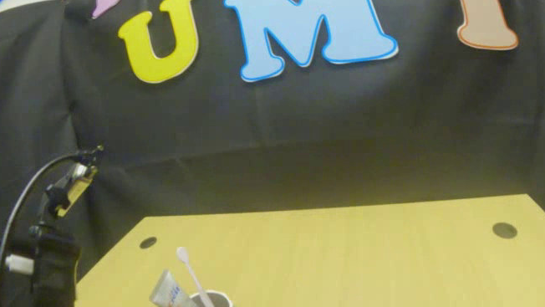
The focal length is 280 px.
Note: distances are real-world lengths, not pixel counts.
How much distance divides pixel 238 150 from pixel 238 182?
0.108 metres

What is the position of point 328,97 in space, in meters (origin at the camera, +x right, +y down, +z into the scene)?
(0.117, -0.141, 0.566)

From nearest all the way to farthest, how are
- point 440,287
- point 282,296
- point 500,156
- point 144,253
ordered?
point 440,287
point 282,296
point 500,156
point 144,253

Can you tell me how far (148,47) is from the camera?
71.1cm

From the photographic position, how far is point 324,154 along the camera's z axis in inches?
24.20

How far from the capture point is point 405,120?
0.509 m

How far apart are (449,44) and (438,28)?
4.5 cm

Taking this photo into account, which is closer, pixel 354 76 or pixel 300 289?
pixel 300 289

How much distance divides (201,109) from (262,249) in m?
0.445

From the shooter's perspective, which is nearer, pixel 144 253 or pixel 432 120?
pixel 432 120

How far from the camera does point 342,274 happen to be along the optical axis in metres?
0.381

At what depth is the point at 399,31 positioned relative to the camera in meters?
0.451

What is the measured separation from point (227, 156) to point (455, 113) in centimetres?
56.7

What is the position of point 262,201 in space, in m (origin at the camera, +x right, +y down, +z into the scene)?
(-0.030, 0.148, 0.737)

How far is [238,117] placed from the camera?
0.679 meters

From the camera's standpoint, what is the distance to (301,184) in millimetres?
668

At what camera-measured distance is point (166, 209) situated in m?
0.887

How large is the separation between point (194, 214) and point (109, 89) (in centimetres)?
59.4

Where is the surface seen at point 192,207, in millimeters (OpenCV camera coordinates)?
(-265, 190, 841)

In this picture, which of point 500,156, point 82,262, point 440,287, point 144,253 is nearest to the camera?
point 440,287

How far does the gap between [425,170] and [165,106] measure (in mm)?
715

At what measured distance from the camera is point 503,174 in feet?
1.443

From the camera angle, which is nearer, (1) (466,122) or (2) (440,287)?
(2) (440,287)
